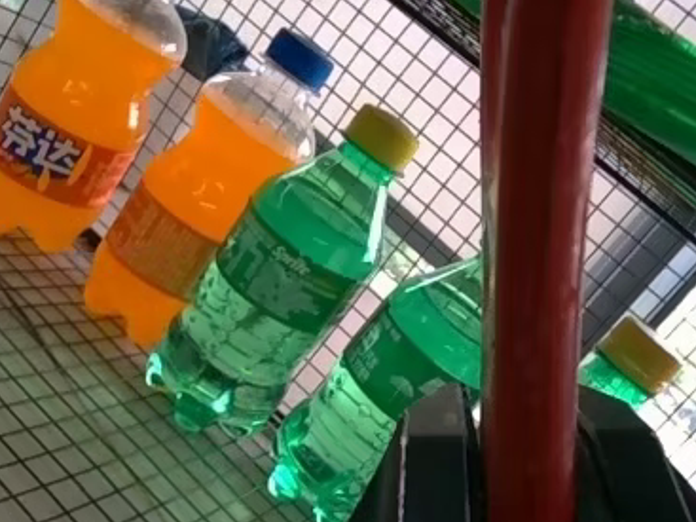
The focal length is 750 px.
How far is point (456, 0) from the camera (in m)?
0.160
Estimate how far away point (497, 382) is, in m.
0.061
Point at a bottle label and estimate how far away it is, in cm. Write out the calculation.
Location: (52, 162)
Endpoints: (34, 190), (65, 131)
Size in the image = sqrt((65 - 34)^2 + (190 - 131)^2) = 67 px
Real size ≈ 3.2 cm
Distance from the camera = focal length * real size / size in the image = 750 * 3.2 / 67 = 35.8 cm
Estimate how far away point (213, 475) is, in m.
0.327
